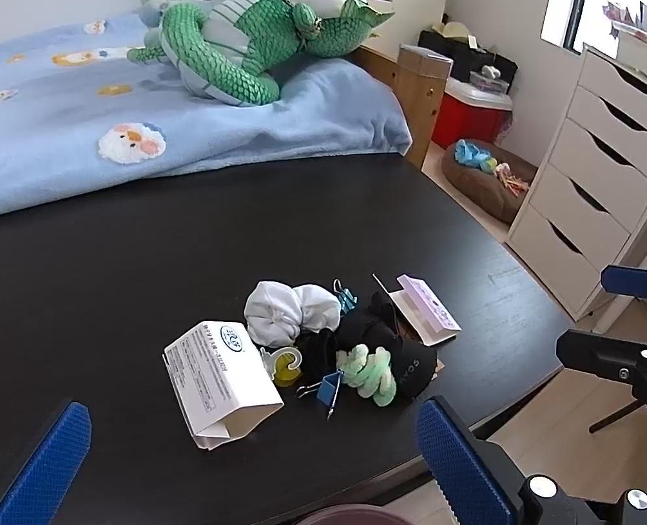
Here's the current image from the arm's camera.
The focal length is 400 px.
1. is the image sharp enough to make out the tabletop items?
Yes, it's bright and mostly clear, though the window at the top right is blown out.
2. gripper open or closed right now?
It's open, with the blue-padded fingers spread wide apart.
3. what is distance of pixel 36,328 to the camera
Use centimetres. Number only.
25.2
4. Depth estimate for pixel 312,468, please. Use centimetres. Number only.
22.4
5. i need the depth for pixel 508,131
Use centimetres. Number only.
164.3
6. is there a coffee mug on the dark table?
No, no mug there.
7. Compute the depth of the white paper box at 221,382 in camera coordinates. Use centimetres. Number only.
20.8
